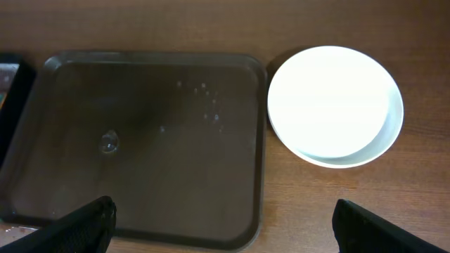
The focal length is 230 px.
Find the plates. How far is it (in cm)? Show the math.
Location: (330, 102)
Endpoints: (268, 99), (402, 114)
Apparent size = sqrt((402 - 268)**2 + (114 - 99)**2) = 135 px
Physical size ~ 19.3 cm
Distance = focal length * physical size / apparent size = 230 * 19.3 / 135 = 32.9 cm
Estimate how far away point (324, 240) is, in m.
0.298
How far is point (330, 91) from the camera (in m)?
0.361
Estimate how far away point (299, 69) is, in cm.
36.9
